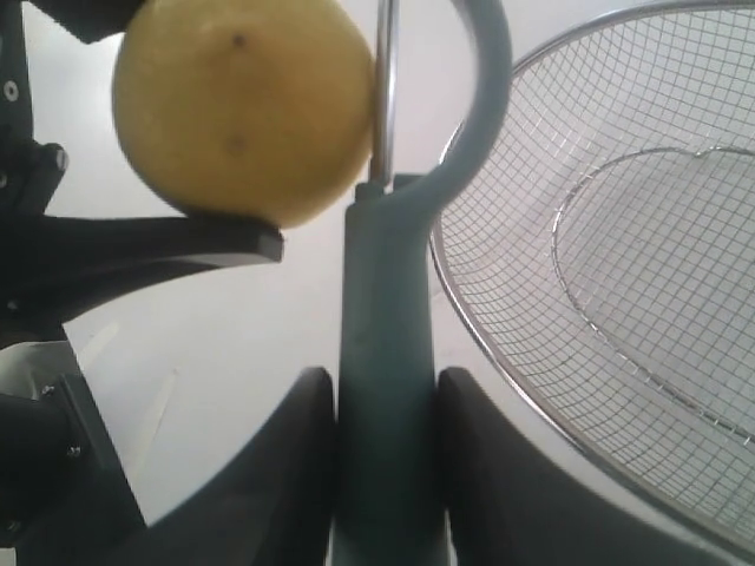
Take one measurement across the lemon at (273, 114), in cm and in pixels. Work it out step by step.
Real span ≈ 5.3 cm
Edges: (113, 114), (372, 114)
Apparent span = 372 - 113 = 259 px
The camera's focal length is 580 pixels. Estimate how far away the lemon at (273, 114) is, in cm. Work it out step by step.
Depth = focal length × real span / apparent span = 580 × 5.3 / 259 = 11.9 cm
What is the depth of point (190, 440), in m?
0.407
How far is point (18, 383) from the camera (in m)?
0.879
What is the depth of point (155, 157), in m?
0.116
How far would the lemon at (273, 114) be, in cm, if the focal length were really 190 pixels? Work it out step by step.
Depth = focal length × real span / apparent span = 190 × 5.3 / 259 = 3.9 cm
